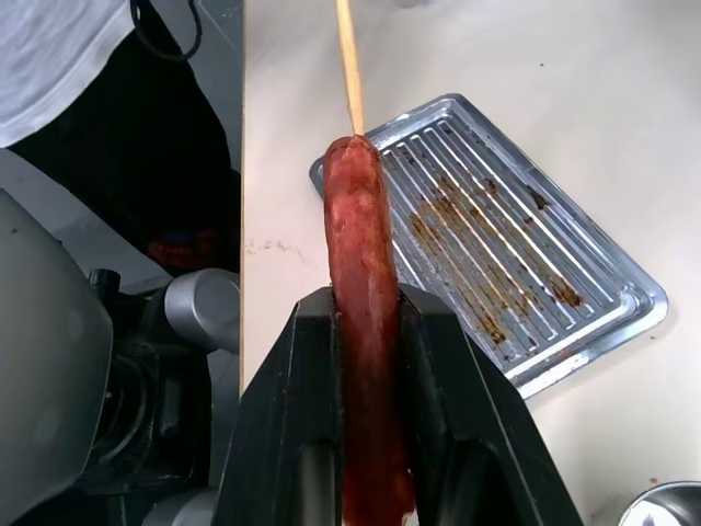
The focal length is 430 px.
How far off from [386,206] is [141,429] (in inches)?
13.87

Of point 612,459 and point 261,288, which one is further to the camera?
point 261,288

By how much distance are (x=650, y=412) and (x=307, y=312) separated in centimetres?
23.3

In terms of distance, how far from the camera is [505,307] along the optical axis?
0.264m

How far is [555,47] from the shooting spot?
0.342m

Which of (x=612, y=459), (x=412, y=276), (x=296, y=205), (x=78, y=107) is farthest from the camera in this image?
(x=78, y=107)

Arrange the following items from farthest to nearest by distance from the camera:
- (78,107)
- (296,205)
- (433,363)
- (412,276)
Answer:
(78,107), (296,205), (412,276), (433,363)

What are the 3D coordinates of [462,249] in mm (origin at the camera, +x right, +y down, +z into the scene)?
(79, -8, 287)

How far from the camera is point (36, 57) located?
1.487 ft

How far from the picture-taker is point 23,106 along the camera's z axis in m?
0.478

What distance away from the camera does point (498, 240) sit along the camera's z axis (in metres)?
0.282

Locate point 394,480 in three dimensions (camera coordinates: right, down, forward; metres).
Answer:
(0.009, 0.037, 0.073)

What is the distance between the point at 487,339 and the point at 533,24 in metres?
0.275

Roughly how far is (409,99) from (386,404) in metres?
0.334

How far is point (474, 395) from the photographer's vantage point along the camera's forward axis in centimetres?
6.1

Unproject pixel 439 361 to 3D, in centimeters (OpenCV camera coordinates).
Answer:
(1.4, 1.5, 6.5)

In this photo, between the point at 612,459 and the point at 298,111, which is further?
the point at 298,111

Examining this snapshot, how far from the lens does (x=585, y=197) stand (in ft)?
0.925

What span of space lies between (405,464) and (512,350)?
0.200 metres

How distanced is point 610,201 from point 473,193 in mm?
85

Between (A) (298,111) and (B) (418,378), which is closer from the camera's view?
(B) (418,378)

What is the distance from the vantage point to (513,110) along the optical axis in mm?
328

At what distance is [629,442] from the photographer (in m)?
0.222
